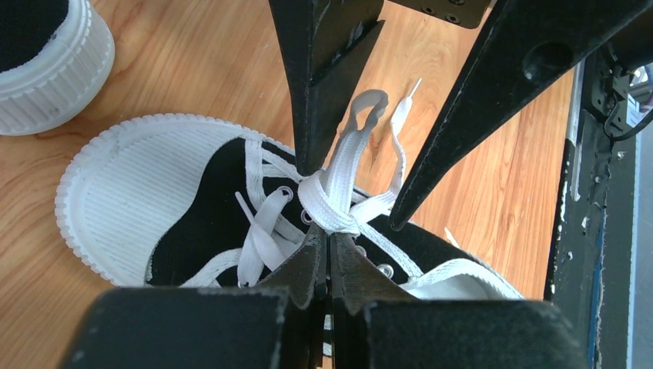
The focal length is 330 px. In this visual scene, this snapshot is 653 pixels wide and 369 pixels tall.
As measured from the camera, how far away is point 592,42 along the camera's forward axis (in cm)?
6.1

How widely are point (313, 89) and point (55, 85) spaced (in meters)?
0.10

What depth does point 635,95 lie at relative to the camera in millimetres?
417

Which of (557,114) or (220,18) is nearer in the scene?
(220,18)

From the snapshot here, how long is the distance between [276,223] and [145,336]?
11.9 cm

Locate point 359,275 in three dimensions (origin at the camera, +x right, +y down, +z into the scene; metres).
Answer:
(0.007, 0.023, 0.086)

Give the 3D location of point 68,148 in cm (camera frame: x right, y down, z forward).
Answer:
(-12.7, -1.9, 15.8)

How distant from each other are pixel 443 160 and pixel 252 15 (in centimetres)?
17.1

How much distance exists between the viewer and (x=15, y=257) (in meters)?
0.14

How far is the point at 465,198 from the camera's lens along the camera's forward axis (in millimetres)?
266

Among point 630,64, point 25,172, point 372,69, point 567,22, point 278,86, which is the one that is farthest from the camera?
point 630,64

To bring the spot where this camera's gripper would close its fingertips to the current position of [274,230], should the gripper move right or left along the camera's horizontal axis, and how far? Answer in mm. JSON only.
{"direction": "left", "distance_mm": 25}

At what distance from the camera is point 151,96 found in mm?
177

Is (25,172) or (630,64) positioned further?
(630,64)

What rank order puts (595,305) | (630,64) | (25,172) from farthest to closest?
(630,64)
(595,305)
(25,172)

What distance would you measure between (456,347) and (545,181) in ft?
1.12

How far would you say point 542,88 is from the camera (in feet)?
0.24

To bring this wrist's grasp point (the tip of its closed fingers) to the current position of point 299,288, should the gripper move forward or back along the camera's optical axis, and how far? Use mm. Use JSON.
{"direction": "back", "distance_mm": 73}

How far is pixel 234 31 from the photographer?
20.2 centimetres

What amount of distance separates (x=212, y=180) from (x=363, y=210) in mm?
71

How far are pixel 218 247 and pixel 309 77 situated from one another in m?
0.08

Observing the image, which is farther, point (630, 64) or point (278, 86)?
point (630, 64)

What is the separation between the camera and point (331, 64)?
0.11 metres

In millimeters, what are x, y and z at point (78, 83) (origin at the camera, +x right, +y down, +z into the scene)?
(-106, -44, 138)

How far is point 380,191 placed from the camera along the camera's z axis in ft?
0.76

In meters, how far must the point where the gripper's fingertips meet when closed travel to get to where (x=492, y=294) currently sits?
0.09

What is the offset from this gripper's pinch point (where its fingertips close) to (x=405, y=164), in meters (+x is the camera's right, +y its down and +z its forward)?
(0.052, -0.034, 0.081)
